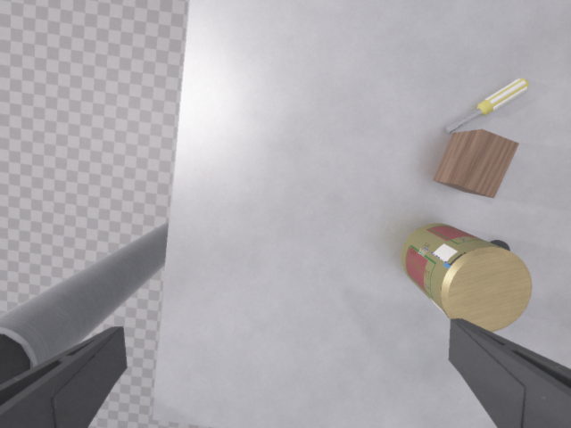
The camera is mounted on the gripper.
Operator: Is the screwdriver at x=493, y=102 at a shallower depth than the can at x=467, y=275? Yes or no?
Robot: No.
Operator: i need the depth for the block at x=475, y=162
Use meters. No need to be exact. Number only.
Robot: 0.32
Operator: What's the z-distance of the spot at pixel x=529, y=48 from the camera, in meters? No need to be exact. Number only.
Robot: 0.36
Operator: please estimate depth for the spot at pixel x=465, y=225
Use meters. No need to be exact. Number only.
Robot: 0.39
